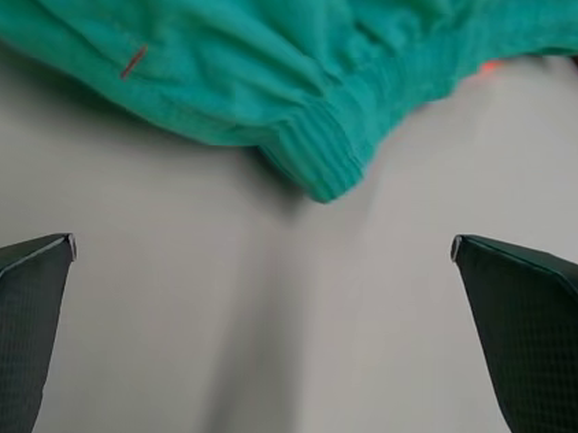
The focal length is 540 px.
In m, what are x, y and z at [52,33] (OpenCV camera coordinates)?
(-0.053, -0.041, 0.115)

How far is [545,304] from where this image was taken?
0.077m

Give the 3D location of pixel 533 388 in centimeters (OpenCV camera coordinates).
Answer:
(3.4, 2.4, 7.9)

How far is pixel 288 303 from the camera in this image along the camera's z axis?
14.1cm

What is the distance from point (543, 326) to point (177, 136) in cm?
10.7

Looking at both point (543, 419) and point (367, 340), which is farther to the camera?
point (367, 340)

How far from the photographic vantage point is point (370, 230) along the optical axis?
166 mm

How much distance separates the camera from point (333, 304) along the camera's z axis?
0.479 feet

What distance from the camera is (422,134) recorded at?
20.3 cm

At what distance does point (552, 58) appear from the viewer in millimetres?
295

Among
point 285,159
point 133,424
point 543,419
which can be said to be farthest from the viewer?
point 285,159

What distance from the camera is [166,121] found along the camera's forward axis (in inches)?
5.35

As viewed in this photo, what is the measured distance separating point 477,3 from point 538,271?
0.136 metres

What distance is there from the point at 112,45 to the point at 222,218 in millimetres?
53

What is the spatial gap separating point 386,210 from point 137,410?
0.324ft

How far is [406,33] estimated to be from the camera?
16.8 cm

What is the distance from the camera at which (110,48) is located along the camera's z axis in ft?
0.386

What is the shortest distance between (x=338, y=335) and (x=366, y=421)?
22 millimetres

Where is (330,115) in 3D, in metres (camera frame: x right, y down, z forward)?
(0.011, -0.028, 0.148)

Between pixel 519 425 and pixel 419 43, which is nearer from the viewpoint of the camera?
pixel 519 425

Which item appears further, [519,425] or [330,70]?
[330,70]

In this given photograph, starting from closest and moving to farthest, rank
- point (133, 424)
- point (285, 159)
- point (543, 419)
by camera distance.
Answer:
point (543, 419) → point (133, 424) → point (285, 159)
